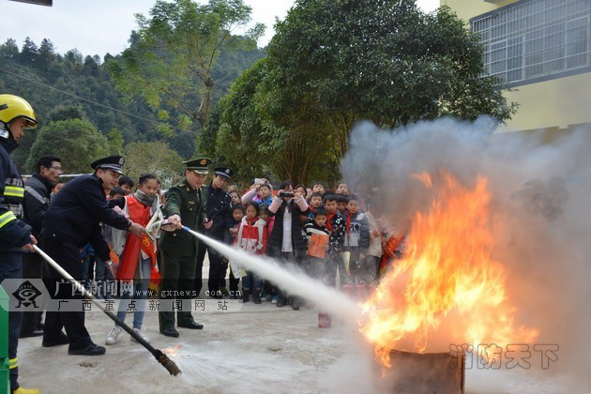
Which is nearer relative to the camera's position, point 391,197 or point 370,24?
point 391,197

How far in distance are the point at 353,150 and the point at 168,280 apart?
20.4 ft

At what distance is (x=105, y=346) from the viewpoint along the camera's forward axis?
5980 mm

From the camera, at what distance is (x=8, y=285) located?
459 centimetres

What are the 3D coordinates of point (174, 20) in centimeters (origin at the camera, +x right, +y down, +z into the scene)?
(-719, -1047, 2961)

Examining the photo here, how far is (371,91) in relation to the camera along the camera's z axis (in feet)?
40.5

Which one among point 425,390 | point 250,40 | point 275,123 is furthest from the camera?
point 250,40

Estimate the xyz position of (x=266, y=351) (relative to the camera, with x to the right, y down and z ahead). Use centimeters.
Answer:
(-33, 179, 580)

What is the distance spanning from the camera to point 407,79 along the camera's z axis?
11.9 m

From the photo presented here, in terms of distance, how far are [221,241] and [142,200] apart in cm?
292

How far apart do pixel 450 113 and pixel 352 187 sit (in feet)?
17.6

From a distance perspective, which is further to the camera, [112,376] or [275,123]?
[275,123]

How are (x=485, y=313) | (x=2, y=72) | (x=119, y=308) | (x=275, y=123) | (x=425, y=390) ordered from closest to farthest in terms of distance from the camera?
(x=425, y=390) < (x=485, y=313) < (x=119, y=308) < (x=275, y=123) < (x=2, y=72)

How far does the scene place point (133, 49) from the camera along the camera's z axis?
32.0 metres

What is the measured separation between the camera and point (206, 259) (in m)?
15.6

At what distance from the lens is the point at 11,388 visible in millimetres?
4320

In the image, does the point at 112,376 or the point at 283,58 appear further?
the point at 283,58

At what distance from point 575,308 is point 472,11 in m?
12.7

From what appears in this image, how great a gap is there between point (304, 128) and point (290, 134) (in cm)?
80

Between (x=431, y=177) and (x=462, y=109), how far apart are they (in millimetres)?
8402

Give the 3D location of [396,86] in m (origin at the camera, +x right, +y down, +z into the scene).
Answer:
(2.43, -2.66, 12.06)

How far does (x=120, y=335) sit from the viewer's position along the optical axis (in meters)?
6.46

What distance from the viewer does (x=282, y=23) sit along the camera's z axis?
14672mm
